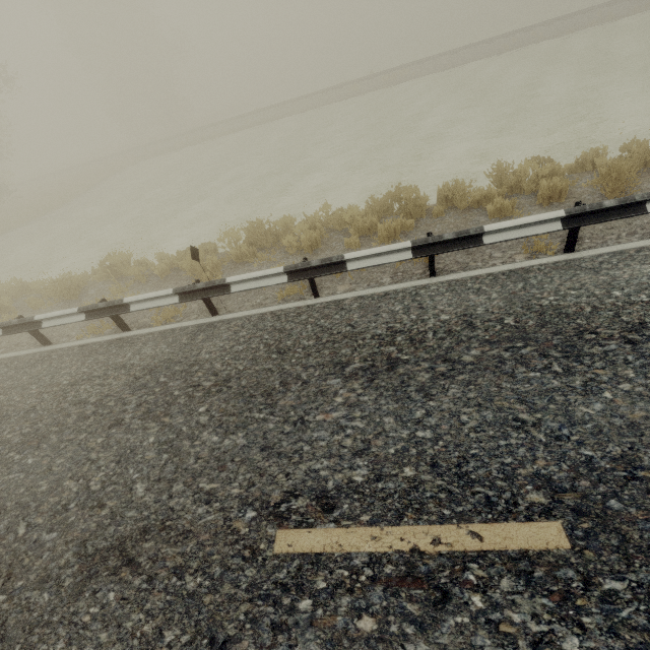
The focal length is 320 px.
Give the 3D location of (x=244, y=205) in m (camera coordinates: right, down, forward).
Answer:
(-3.35, -4.95, 13.49)

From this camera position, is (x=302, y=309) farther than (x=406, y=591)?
Yes

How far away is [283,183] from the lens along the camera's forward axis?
1452 centimetres

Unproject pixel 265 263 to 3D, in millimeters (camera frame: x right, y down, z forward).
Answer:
(-1381, -1428, 7555)

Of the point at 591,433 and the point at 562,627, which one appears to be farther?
the point at 591,433

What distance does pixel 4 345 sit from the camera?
774 centimetres

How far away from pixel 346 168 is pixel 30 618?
1477 centimetres

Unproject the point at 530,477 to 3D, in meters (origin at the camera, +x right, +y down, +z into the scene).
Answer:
(1.69, 1.25, 2.67)

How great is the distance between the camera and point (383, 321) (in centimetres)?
468

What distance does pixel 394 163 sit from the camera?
12.7 m

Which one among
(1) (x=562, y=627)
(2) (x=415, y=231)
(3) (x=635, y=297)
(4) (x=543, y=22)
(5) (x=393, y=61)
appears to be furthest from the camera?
(5) (x=393, y=61)

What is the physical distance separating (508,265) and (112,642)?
615 cm

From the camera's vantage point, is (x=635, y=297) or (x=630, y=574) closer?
(x=630, y=574)

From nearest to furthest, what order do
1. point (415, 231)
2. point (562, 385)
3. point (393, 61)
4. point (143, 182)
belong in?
point (562, 385) → point (415, 231) → point (143, 182) → point (393, 61)

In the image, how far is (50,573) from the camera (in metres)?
3.07

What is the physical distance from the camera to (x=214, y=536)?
2.94m

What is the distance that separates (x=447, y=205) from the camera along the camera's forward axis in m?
7.35

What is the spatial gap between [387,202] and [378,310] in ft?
12.5

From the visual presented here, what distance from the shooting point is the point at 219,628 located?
2.44m

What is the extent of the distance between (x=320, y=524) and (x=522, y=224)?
4437 millimetres

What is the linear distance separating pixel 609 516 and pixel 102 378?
21.2 ft
